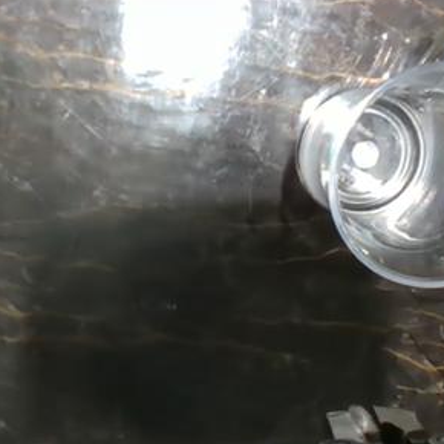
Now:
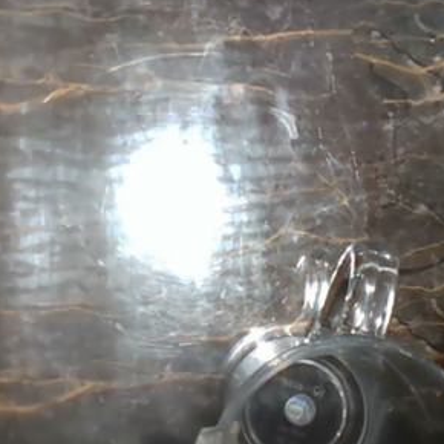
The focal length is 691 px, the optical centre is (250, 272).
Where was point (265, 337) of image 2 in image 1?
[352, 84]
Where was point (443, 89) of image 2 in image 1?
out of view
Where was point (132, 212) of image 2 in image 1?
out of view
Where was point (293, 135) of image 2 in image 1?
out of view
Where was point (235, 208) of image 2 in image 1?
out of view
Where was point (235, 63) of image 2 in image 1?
out of view
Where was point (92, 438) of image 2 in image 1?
[188, 135]
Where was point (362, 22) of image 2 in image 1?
out of view
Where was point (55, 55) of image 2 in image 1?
out of view
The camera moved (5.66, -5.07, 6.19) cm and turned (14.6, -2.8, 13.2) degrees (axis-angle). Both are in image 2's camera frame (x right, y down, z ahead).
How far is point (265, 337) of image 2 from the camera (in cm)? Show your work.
In image 1: (352, 84)
Lens distortion: small
Without the rotation = (352, 84) rotated by (-14.6, 2.8, -13.2) degrees = (357, 241)
Disparity in y = 241 − 337 = -96 px
Pixels from centre = 241 − 272 = -31 px
Depth = (focal length × move down − pixels from centre × move ahead) / disparity = (691 × (-5.07) − (-31) × 6.19) / (-96) = (-3503.37 − (-191.89)) / (-96) = -3311.48 / (-96) = 34.5 cm
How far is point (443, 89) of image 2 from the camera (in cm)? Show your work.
In image 1: out of view, so can't triangulate
Depth ≈ 35.9 cm
